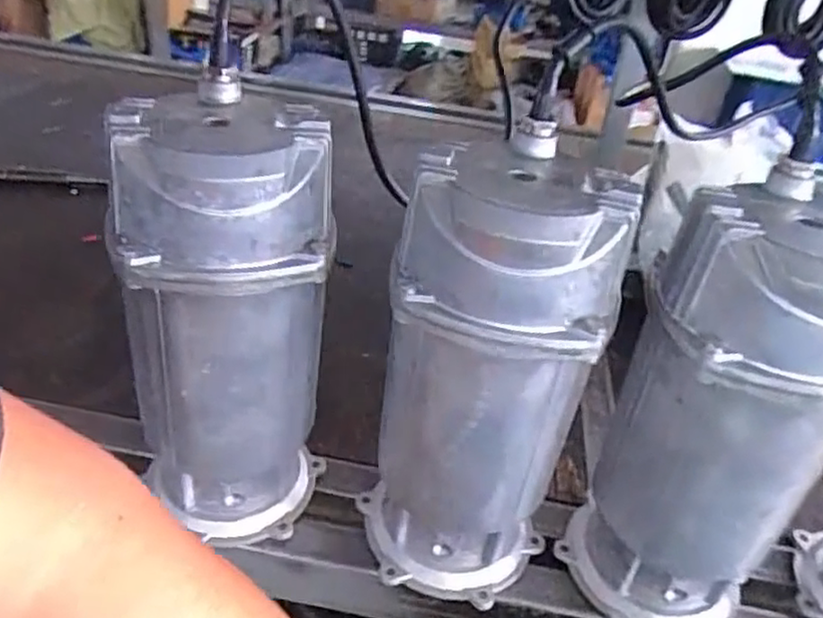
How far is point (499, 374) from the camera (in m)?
0.396
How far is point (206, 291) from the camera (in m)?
0.408
